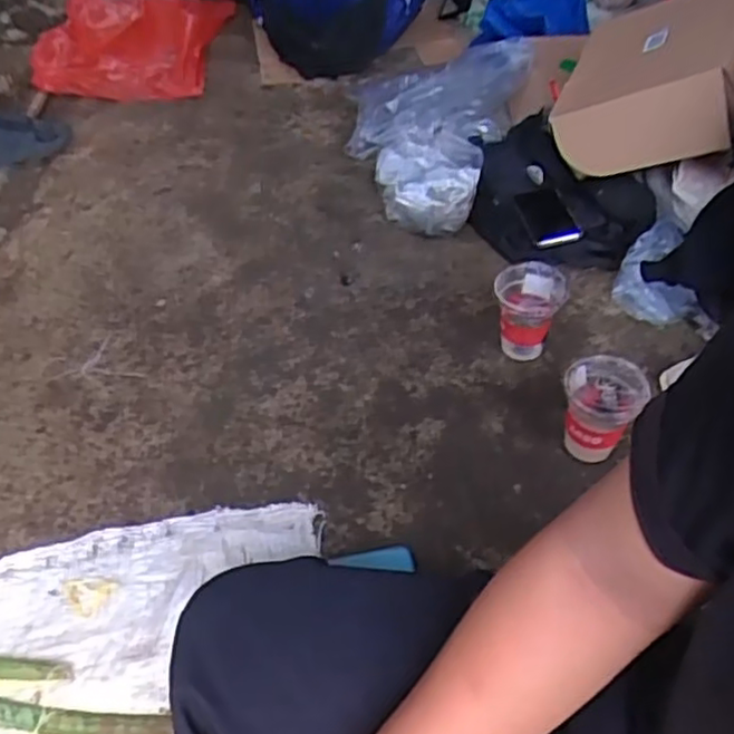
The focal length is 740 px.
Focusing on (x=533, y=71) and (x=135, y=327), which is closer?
(x=135, y=327)

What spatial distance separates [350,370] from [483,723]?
63.2 centimetres

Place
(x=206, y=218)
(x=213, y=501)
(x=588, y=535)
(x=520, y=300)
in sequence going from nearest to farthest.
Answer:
(x=588, y=535) < (x=213, y=501) < (x=520, y=300) < (x=206, y=218)

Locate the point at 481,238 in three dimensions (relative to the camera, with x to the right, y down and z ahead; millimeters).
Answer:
(194, -219, 1263)

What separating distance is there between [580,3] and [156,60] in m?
1.015

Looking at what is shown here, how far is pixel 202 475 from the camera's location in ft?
2.938

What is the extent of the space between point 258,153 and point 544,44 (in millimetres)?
601

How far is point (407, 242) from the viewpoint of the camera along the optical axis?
1.229 m

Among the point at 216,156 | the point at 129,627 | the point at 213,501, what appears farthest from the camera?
the point at 216,156

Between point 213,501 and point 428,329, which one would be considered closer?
point 213,501

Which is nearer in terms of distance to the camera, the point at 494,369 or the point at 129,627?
the point at 129,627

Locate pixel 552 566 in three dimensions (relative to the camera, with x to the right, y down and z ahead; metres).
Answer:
(0.104, 0.112, 0.417)

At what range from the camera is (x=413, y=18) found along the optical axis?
74.13 inches

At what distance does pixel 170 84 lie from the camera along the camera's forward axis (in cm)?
161.4

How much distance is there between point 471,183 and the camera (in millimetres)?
1230

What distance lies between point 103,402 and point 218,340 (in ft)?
0.583

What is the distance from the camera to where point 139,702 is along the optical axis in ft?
2.367

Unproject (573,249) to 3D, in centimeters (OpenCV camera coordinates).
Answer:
(32.7, -18.6, 117.7)

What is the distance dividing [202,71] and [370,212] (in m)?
0.632

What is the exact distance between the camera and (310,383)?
39.90 inches

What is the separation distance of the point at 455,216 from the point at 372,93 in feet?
1.248

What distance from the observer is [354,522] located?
0.857 meters

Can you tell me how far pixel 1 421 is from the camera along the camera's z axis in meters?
0.975
